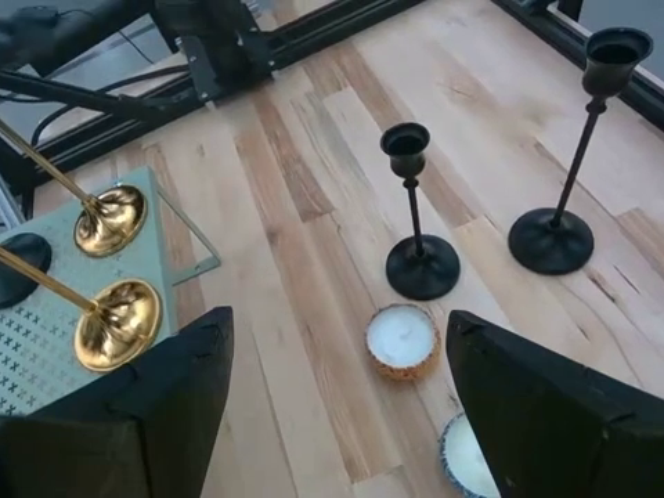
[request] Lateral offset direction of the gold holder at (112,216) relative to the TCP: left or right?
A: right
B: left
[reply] B: left
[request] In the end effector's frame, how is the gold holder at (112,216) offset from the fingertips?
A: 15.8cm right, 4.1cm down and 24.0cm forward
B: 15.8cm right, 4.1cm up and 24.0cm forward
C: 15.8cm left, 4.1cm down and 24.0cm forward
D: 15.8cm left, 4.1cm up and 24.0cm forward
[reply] C: 15.8cm left, 4.1cm down and 24.0cm forward
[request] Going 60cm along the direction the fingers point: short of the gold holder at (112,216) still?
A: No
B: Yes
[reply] A: No
